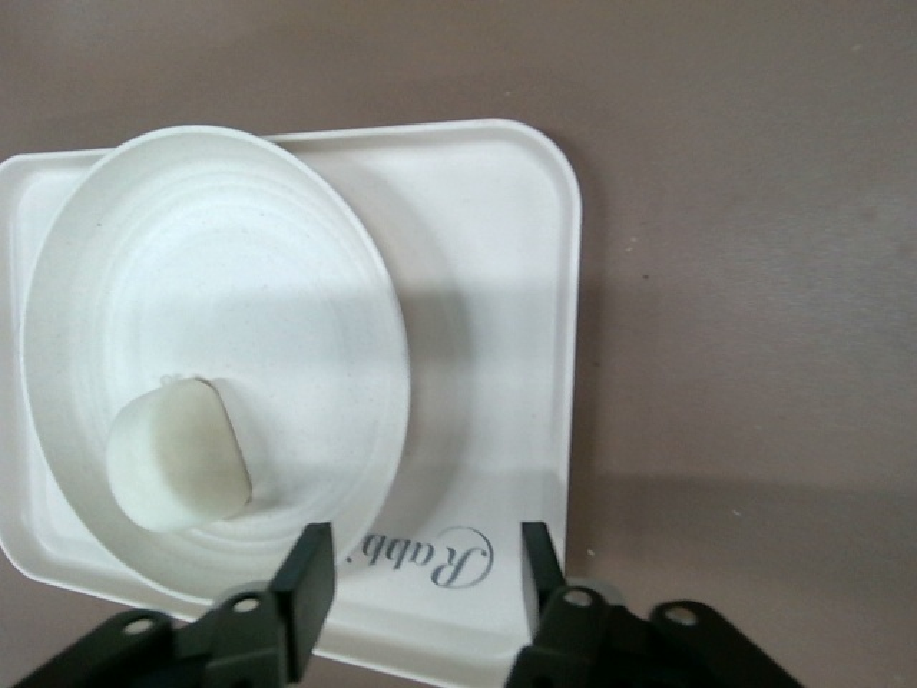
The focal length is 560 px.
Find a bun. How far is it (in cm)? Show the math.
Pixel: (175, 456)
Opposite edges: (148, 392), (196, 526)
Size in pixels = sqrt((196 - 148)^2 + (526 - 392)^2) = 142 px
True size: about 5.9 cm
Distance from the camera = focal length * true size / size in pixels = 560 * 5.9 / 142 = 23.3 cm
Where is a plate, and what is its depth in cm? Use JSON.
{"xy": [258, 274], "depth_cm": 24.6}
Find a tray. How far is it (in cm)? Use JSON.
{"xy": [487, 287], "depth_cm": 21.5}
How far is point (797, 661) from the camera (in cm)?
19.4
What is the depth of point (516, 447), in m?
0.216
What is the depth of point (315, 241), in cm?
23.6
